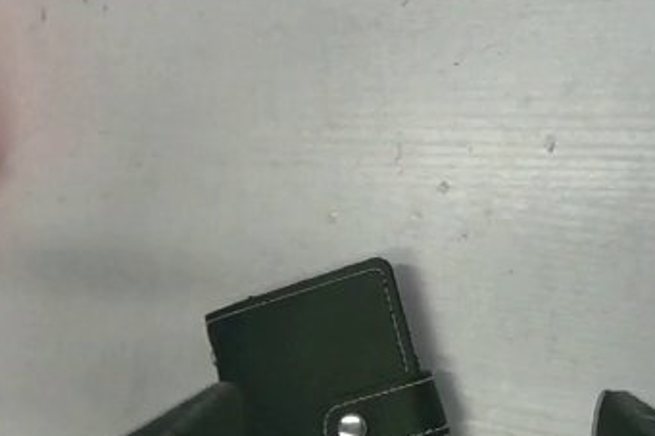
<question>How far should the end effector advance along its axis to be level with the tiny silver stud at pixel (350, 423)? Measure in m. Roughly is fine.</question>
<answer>0.05 m.</answer>
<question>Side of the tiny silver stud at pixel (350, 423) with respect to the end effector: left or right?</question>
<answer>Left.</answer>
